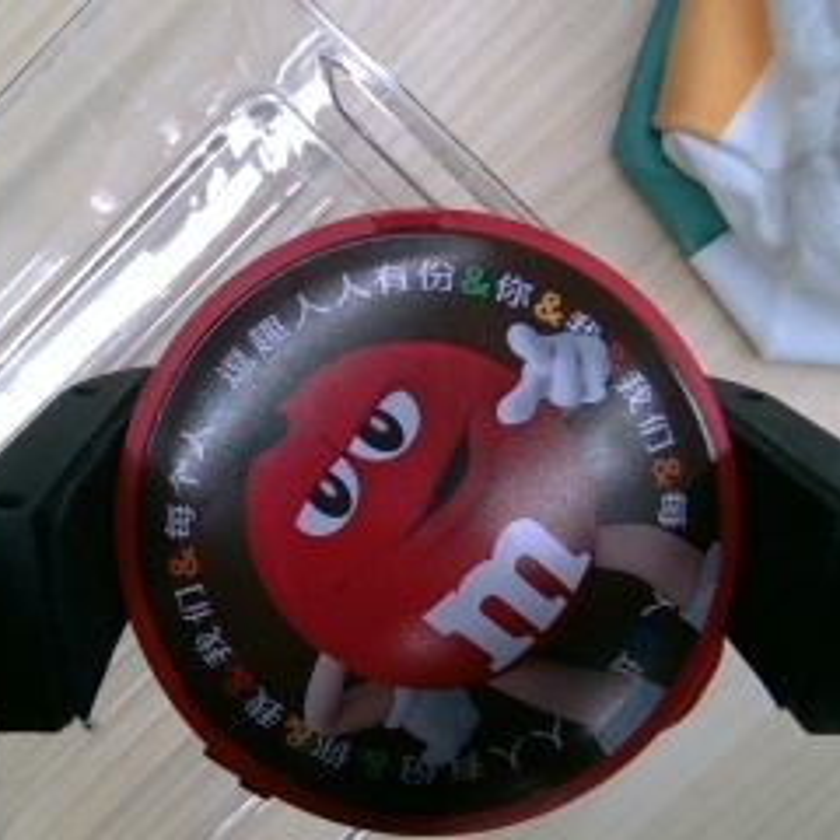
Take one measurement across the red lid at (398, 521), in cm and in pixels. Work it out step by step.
Actual size ≈ 6.6 cm
Edges: (117, 521), (736, 521)
Size in the image = 736 − 117 = 619 px
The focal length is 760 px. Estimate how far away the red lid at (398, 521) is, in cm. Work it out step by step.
Depth = focal length × actual size ÷ size in the image = 760 × 6.6 ÷ 619 = 8.1 cm
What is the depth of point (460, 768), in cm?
8.1
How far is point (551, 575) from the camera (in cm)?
8.0
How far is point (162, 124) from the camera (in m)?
0.228
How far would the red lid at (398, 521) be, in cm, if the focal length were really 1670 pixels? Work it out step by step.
Depth = focal length × actual size ÷ size in the image = 1670 × 6.6 ÷ 619 = 17.8 cm
